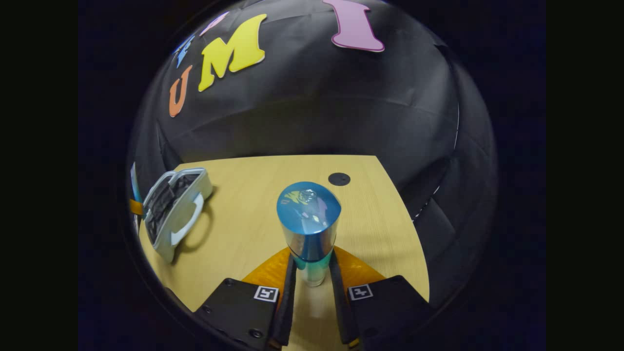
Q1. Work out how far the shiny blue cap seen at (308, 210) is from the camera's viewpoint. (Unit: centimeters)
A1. Around 7.9 cm.

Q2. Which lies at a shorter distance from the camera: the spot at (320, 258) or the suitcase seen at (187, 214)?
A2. The spot at (320, 258).

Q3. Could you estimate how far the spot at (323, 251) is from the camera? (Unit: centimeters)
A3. Around 9.1 cm.

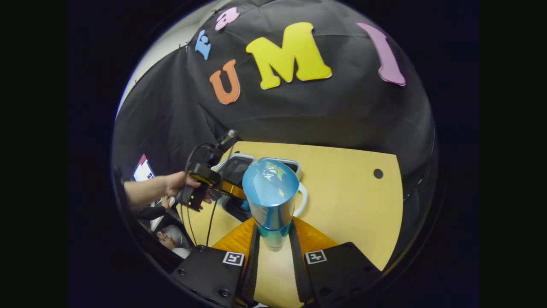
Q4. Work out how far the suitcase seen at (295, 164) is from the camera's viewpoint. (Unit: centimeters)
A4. Around 57.2 cm.

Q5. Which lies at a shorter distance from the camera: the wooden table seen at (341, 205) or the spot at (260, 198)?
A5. The spot at (260, 198).

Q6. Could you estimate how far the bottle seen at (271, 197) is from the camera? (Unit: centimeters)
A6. Around 7.2 cm.

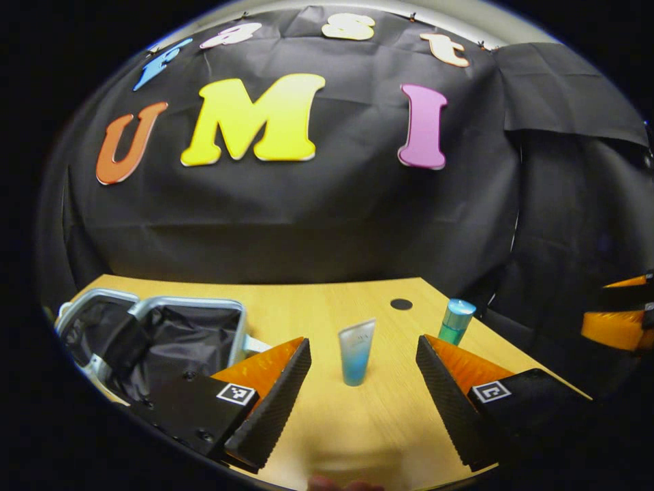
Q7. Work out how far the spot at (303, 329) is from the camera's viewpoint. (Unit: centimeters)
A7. Around 37.0 cm.

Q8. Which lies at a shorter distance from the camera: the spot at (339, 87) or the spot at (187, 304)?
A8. The spot at (187, 304).

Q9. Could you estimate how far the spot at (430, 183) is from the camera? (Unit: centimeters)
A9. Around 50.7 cm.

